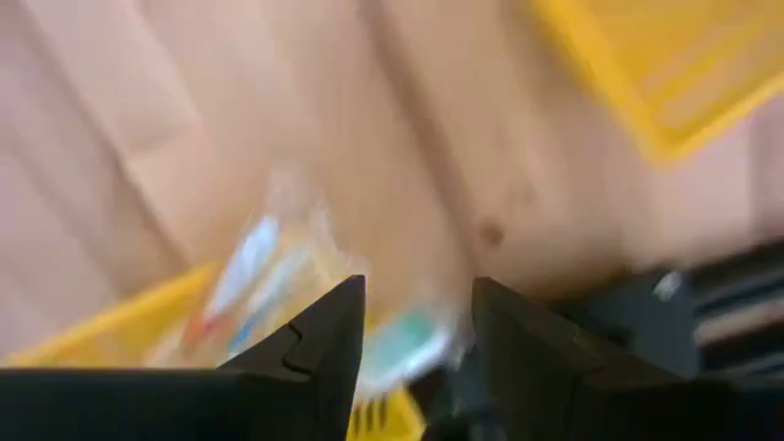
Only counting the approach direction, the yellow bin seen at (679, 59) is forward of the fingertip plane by 80 mm.
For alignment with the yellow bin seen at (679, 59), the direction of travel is right.
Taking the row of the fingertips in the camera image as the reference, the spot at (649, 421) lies below it.
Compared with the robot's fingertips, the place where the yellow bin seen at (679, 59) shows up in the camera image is higher.
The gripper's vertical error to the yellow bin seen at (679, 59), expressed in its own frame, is 61 mm up.
